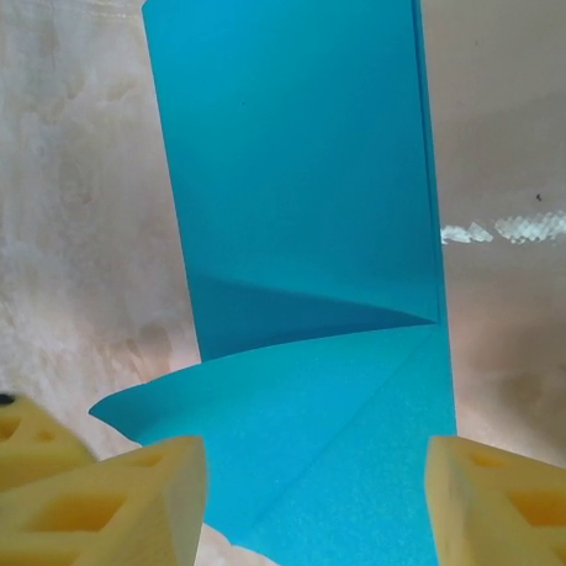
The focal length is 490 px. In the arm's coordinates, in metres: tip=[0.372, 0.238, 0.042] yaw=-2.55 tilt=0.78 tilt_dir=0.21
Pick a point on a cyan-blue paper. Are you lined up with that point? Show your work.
Cyan-blue paper: pixel (291, 79)
Where the gripper would land if lowered straight down: (412, 400)
Offset right in the image ≈ -0.035 m
Offset up in the image ≈ 0.078 m
Image right, in the arm's axes = (cos(yaw), sin(yaw)) = (cos(-2.55), sin(-2.55)) = (-0.830, -0.558)
Image up, in the arm's axes = (-sin(yaw), cos(yaw)) = (0.558, -0.830)
Move = offset right × image right + offset up × image up = -0.035 × (-0.830, -0.558) + 0.078 × (0.558, -0.830) = (0.073, -0.045) m
Goal = tip + move = (0.372, 0.238) + (0.073, -0.045) = (0.445, 0.193) m
Distance to move = √(0.073² + (-0.045)²) = 0.086 m
Lined up (within 0.02 m)? 0.086 ≥ 0.02, so no
